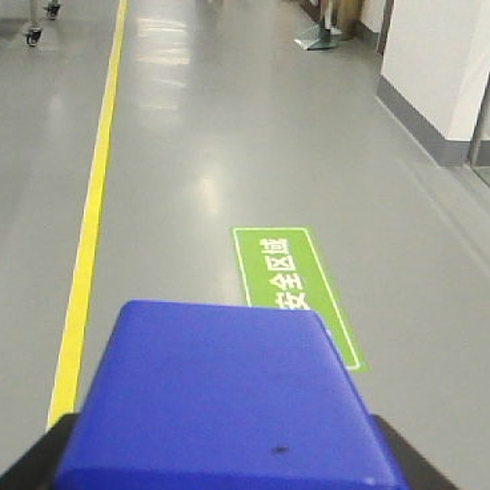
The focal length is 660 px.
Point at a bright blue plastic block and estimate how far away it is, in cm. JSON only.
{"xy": [219, 401], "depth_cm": 10.6}
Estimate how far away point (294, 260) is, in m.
2.126
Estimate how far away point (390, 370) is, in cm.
169.8
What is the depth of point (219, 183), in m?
2.571
